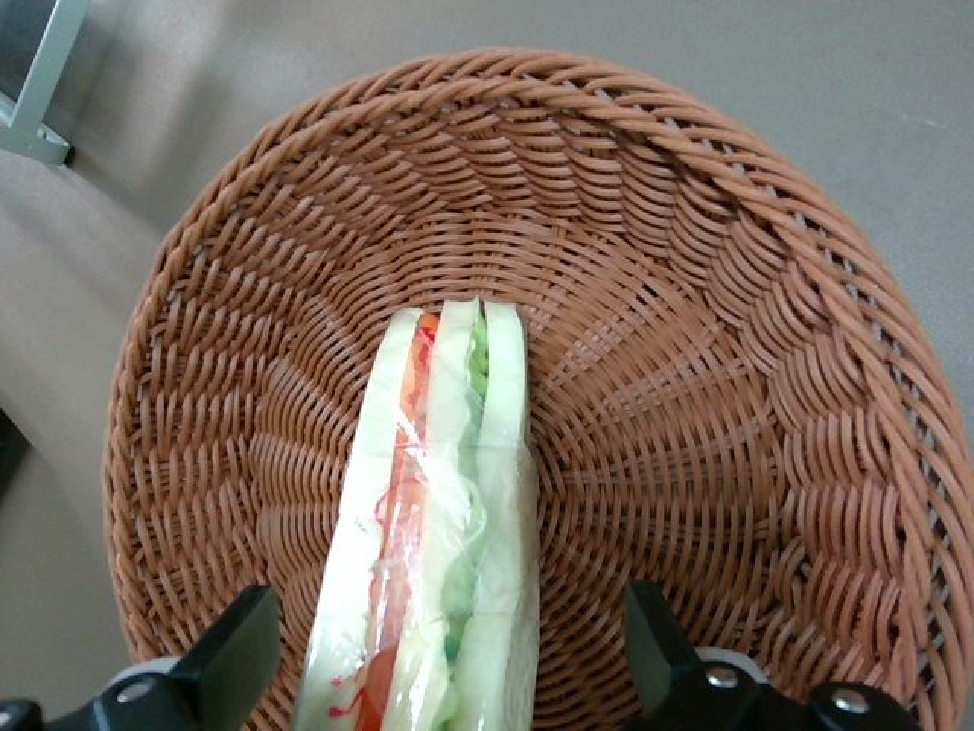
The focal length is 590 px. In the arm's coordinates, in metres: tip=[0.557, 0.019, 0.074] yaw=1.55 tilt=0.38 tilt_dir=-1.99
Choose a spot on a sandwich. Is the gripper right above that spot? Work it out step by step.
Sandwich: at (440, 532)
Where the gripper would land: (447, 563)
Offset right in the picture ≈ 0.005 m
Offset up in the picture ≈ 0.012 m
Picture right, in the arm's axes = (cos(yaw), sin(yaw)) = (cos(1.55), sin(1.55)) = (0.021, 1.000)
Picture up, in the arm's axes = (-sin(yaw), cos(yaw)) = (-1.000, 0.021)
Move = offset right * picture right + offset up * picture up = 0.005 * (0.021, 1.000) + 0.012 * (-1.000, 0.021) = (-0.012, 0.005) m
Goal = tip + move = (0.557, 0.019) + (-0.012, 0.005) = (0.545, 0.024) m
Length of the move = sqrt((-0.012)^2 + 0.005^2) = 0.013 m
Lined up (within 0.02 m)? 0.013 < 0.02, so yes
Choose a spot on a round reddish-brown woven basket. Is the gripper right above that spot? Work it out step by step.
Round reddish-brown woven basket: at (729, 383)
Where the gripper would land: (447, 563)
Offset right in the picture ≈ 0.076 m
Offset up in the picture ≈ 0.047 m
Picture right, in the arm's axes = (cos(yaw), sin(yaw)) = (cos(1.55), sin(1.55)) = (0.021, 1.000)
Picture up, in the arm's axes = (-sin(yaw), cos(yaw)) = (-1.000, 0.021)
Move = offset right * picture right + offset up * picture up = 0.076 * (0.021, 1.000) + 0.047 * (-1.000, 0.021) = (-0.045, 0.077) m
Goal = tip + move = (0.557, 0.019) + (-0.045, 0.077) = (0.512, 0.096) m
Length of the move = sqrt((-0.045)^2 + 0.077^2) = 0.089 m
Lined up (within 0.02 m)? 0.089 >= 0.02, so no
